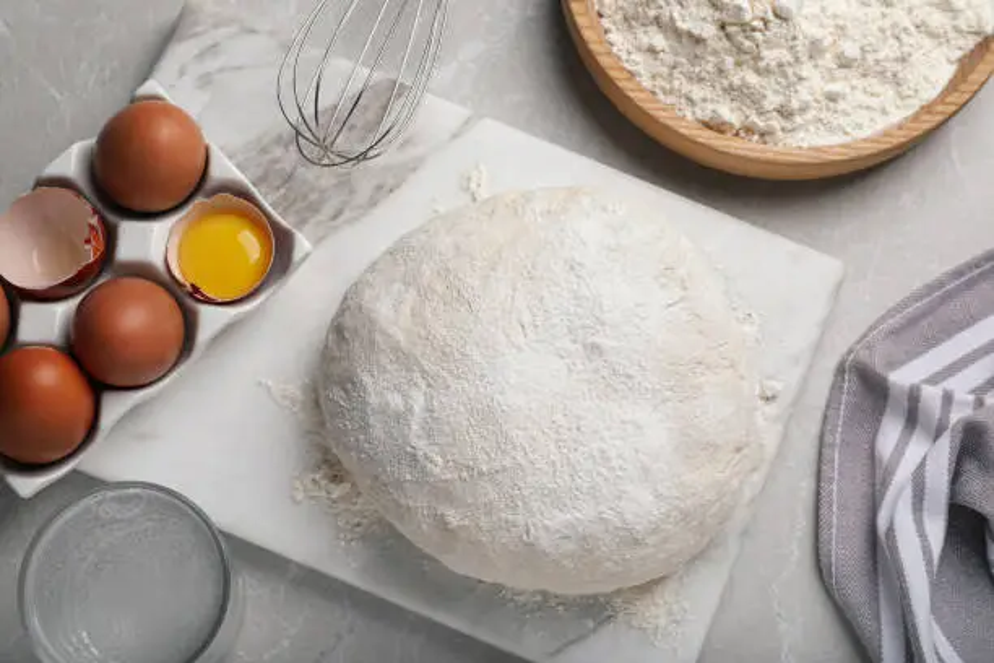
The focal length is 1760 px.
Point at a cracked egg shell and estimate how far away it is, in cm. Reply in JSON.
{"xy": [218, 251], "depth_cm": 73.2}
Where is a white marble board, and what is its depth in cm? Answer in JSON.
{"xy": [286, 345], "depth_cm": 75.4}
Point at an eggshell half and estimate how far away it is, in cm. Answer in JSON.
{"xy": [197, 215], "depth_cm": 72.9}
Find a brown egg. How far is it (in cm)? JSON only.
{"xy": [129, 332], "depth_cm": 69.2}
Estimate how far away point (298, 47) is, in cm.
77.5
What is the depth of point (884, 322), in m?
0.775
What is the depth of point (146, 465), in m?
0.741
